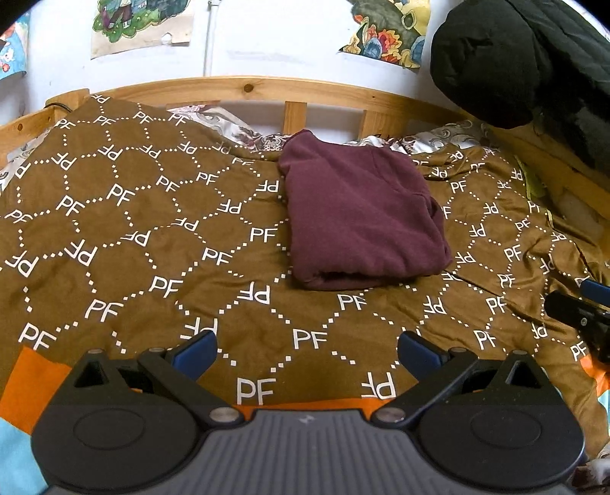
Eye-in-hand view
how far away is the maroon garment at 358,213 from the camera in this shot
[cm] Number only.
Answer: 30.1
how far away is the patterned pillow at 229,126 from the camera in this shot
[cm] Number only.
Answer: 50.2
how far away is the wooden headboard rail at 267,90 from the camera in this shot
[cm] Number only.
Answer: 50.2
how far away is point 477,195 from the camera in this shot
[cm] Number only.
Answer: 43.2
how far away is point 194,208 from the camera in this shot
[cm] Number only.
Answer: 35.4
